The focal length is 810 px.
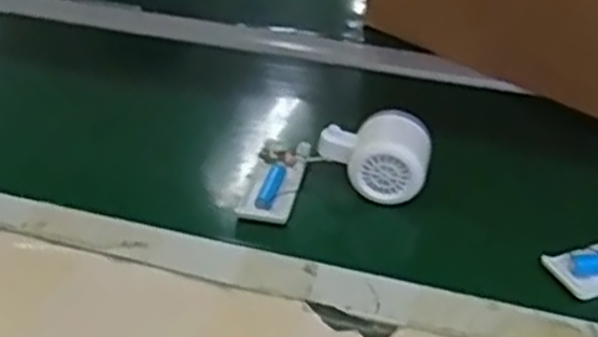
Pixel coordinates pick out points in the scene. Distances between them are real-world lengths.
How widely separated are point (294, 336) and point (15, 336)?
17.8 cm

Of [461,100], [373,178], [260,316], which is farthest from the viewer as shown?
[461,100]

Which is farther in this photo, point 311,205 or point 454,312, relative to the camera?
point 311,205

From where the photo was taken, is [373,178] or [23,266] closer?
[23,266]

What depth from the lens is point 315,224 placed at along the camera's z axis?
0.627 metres

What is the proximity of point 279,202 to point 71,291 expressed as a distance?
0.564 ft

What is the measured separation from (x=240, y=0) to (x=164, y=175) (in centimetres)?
29.0

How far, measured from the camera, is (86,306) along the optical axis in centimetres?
53.0

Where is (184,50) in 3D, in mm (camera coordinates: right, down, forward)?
(-166, -172, 1180)

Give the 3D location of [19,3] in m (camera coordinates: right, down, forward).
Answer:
(-0.334, -0.197, 0.965)

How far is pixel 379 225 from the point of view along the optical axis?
0.654m

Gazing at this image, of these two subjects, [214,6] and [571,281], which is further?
[214,6]

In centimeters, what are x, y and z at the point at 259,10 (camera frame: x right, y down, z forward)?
(-6.0, -23.6, 121.9)

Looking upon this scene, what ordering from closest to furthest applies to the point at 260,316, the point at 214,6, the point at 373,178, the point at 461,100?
the point at 260,316 → the point at 373,178 → the point at 461,100 → the point at 214,6

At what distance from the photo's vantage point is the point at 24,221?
23.81 inches

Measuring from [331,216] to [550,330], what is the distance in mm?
188

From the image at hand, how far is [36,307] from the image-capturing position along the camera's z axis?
530mm

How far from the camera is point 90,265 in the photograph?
1.858 feet

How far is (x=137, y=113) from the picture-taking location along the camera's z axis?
1212 mm

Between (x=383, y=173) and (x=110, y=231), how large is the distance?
21.1 cm

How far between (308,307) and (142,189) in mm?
792

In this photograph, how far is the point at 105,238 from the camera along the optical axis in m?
0.603

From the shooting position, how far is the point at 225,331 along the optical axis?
20.66 inches
